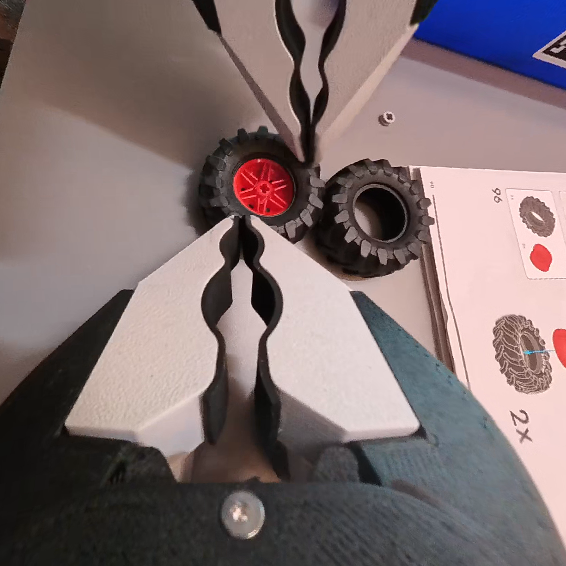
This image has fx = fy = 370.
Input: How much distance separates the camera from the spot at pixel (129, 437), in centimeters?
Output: Depth: 6.3 cm.
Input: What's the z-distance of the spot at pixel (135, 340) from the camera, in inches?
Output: 3.1 in, roughly.
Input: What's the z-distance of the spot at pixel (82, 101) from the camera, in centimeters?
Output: Roughly 16.3 cm.
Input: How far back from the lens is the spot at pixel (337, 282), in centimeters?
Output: Close to 10.1 cm.
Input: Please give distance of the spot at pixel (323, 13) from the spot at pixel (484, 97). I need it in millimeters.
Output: About 116 mm.
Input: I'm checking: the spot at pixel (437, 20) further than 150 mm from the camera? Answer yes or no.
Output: Yes.
